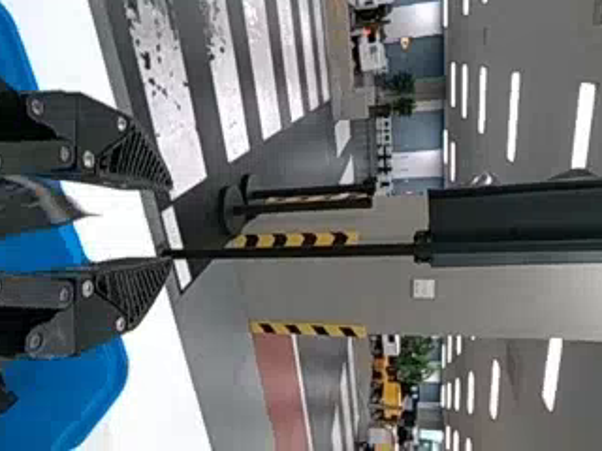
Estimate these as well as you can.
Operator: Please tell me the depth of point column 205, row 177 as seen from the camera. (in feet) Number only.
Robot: 7.5
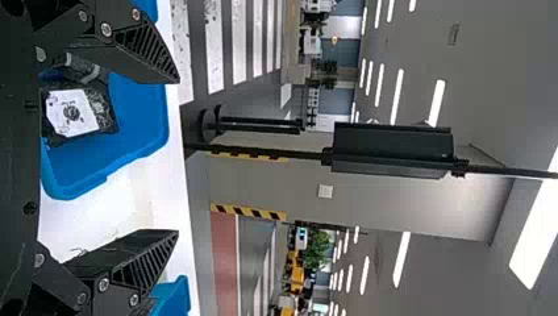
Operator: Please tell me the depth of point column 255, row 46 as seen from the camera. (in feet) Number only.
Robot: 13.4
